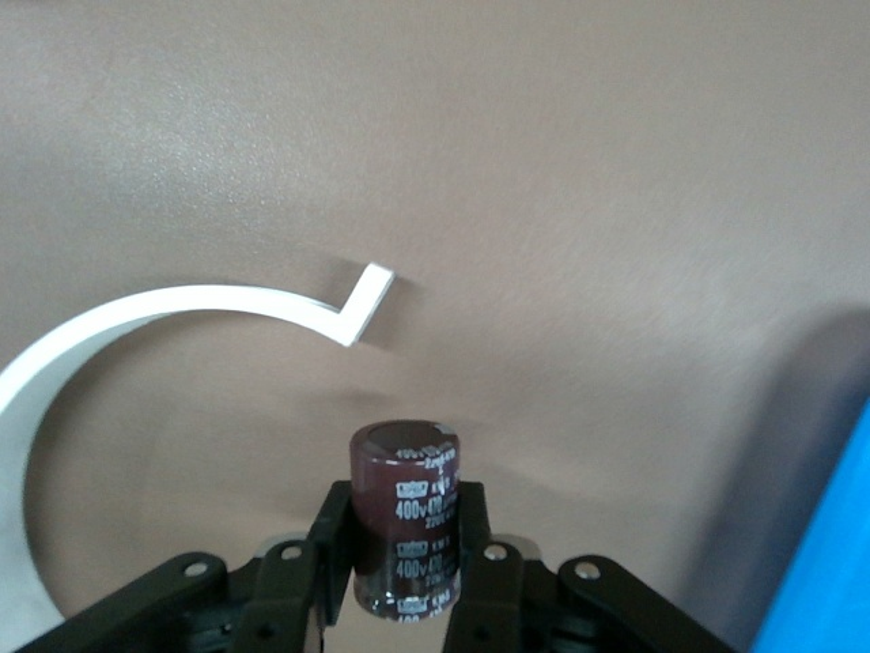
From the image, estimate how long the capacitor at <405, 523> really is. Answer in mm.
51
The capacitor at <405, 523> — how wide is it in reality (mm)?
25
